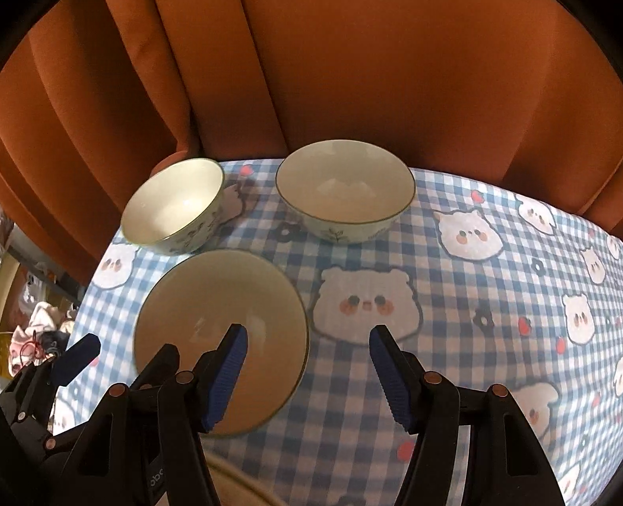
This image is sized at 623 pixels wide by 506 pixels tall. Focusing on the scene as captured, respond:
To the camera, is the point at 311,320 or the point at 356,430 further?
the point at 311,320

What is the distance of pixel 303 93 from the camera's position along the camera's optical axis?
25.3cm

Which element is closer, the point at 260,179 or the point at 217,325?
the point at 217,325

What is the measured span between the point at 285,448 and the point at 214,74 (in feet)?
1.265

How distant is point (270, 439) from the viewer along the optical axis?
15.4 centimetres

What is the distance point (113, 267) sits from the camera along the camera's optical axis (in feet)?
0.857

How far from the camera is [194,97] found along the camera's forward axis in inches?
9.33

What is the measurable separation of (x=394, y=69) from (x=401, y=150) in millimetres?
124

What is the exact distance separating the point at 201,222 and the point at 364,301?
167 mm

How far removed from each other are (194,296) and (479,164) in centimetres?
40.2

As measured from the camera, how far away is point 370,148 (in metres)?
0.241

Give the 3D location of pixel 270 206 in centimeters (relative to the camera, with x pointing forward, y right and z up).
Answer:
(29.6, -5.0, 5.7)

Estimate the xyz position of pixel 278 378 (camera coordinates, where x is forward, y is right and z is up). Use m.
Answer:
(0.135, -0.021, -0.077)

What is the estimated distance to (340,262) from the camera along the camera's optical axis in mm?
245

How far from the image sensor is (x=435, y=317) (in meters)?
0.206

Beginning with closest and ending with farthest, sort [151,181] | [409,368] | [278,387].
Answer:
[409,368]
[278,387]
[151,181]

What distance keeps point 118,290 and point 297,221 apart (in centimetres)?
25.1

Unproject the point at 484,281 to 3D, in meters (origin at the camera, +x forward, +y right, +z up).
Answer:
(0.221, 0.193, -0.029)

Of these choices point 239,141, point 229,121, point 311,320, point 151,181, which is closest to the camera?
point 311,320

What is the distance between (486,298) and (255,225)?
0.275 metres

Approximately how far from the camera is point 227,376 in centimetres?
8.0

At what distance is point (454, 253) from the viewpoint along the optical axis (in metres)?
0.244

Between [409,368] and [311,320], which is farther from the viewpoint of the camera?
[311,320]
